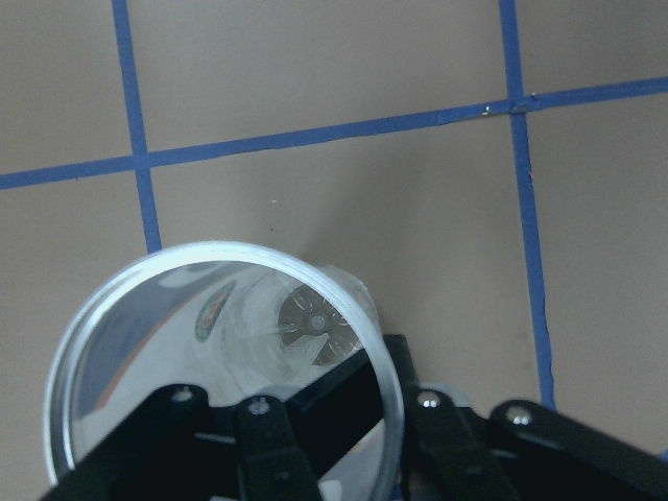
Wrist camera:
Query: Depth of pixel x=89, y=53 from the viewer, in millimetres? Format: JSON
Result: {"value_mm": 316}
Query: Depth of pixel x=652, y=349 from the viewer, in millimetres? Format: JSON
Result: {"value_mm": 314}
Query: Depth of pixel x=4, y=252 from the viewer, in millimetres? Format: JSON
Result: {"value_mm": 322}
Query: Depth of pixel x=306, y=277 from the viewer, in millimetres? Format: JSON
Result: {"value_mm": 182}
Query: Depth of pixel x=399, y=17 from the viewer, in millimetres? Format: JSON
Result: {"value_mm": 310}
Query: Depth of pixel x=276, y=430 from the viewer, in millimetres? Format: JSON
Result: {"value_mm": 103}
